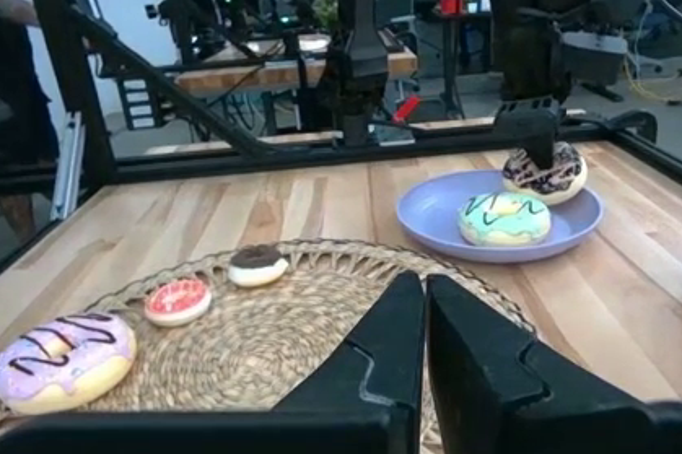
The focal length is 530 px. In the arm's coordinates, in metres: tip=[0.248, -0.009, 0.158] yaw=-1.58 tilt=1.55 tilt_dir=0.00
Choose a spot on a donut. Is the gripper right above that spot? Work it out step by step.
Donut: pixel (64, 363)
Going straight down, the gripper lands: below the picture
Offset right in the picture ≈ -0.224 m
Offset up in the picture ≈ 0.171 m
Picture right, in the arm's axes = (cos(yaw), sin(yaw)) = (cos(-1.58), sin(-1.58)) = (-0.009, -1.000)
Picture up, in the arm's axes = (-sin(yaw), cos(yaw)) = (1.000, -0.009)
Move = offset right × picture right + offset up × picture up = -0.224 × (-0.009, -1.000) + 0.171 × (1.000, -0.009) = (0.173, 0.222) m
Goal = tip + move = (0.248, -0.009) + (0.173, 0.222) = (0.421, 0.213) m
Distance to move = √(0.173² + 0.222²) = 0.281 m
Lined up (within 0.02 m)? 0.281 ≥ 0.02, so no
